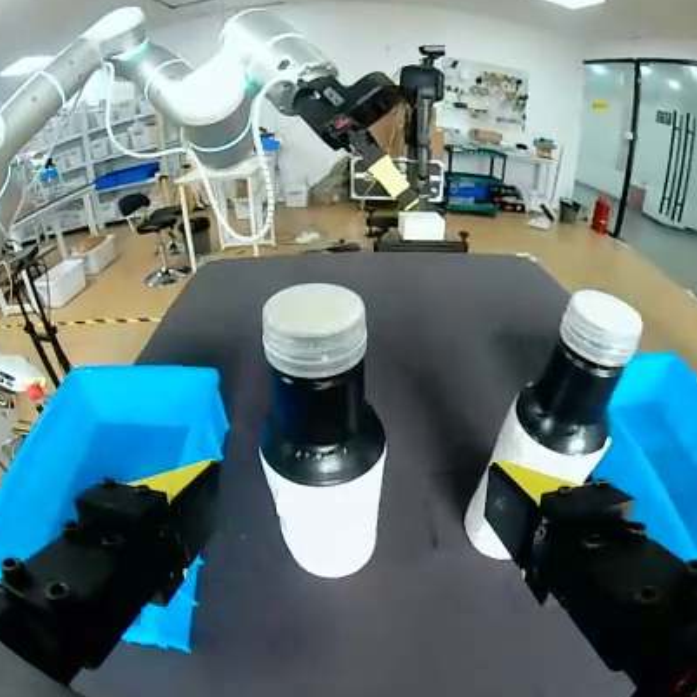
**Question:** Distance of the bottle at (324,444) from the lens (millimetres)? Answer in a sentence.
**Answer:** The distance from the camera to the bottle at (324,444) is 148 mm.

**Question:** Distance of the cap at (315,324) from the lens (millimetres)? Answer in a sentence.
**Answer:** The distance from the camera to the cap at (315,324) is 126 mm.

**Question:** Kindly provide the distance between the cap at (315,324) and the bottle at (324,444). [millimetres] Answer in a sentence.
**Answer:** The segment joining the cap at (315,324) and the bottle at (324,444) has a length of 53 mm.

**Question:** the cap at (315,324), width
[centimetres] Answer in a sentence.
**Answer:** The real-world width of the cap at (315,324) is close to 3.7 cm.

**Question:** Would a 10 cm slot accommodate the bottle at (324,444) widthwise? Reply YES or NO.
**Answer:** YES

